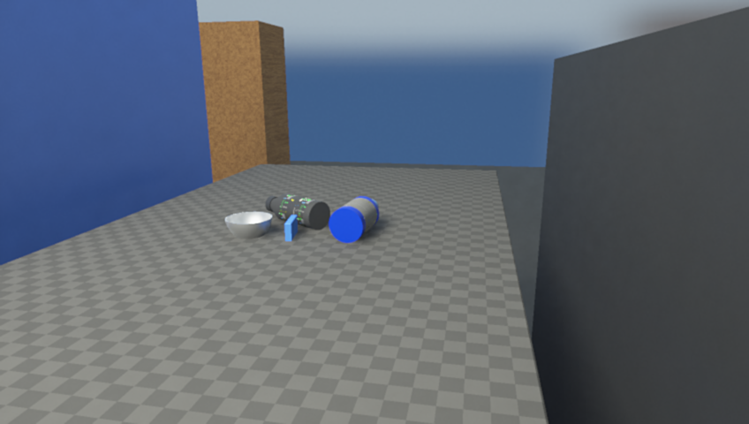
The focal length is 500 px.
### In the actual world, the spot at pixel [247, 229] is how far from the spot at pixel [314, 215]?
11 cm

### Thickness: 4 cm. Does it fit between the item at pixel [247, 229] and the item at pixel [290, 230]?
Nope

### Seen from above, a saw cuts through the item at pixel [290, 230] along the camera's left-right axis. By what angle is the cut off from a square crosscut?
2°

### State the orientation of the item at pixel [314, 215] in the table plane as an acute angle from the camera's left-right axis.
42°

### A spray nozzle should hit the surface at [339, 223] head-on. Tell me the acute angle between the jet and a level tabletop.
0°

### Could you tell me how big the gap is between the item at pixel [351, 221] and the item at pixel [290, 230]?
6 cm

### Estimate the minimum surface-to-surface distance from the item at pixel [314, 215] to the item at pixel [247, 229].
3 cm

